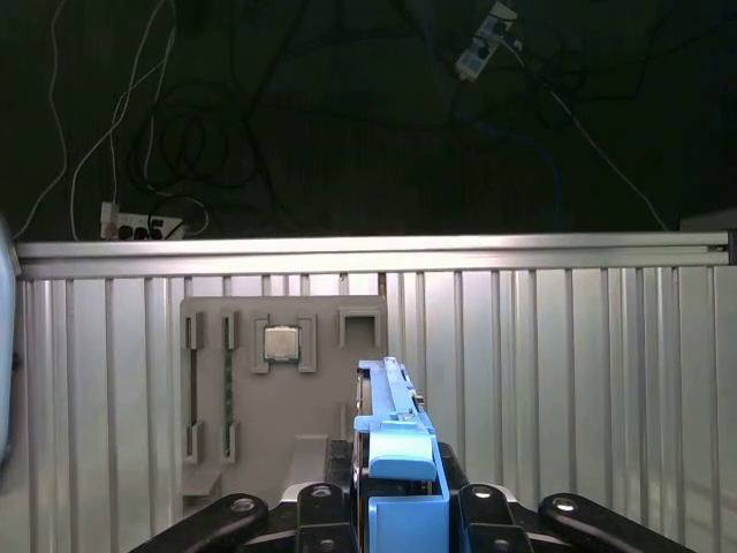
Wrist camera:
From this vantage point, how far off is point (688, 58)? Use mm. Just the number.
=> 1352
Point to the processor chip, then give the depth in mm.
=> (282, 343), 447mm
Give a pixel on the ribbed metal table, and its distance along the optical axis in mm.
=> (553, 347), 480mm
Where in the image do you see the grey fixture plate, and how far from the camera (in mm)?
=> (289, 427), 458mm
